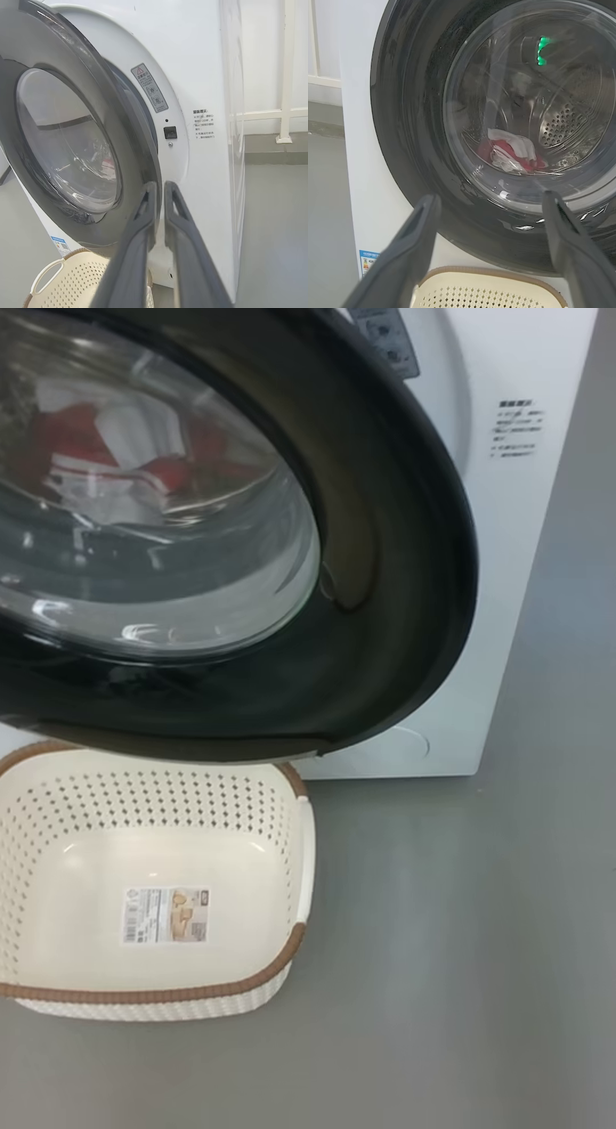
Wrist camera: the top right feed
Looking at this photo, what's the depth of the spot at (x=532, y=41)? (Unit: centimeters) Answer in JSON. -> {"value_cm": 33.8}
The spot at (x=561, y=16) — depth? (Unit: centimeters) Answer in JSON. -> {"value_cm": 30.7}
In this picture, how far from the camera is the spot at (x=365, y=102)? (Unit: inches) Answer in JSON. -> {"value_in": 15.1}
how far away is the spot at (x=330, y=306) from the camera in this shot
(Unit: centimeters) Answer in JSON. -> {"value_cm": 54.2}
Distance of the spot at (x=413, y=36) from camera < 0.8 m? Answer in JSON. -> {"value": true}
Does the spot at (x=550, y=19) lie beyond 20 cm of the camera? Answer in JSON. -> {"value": true}
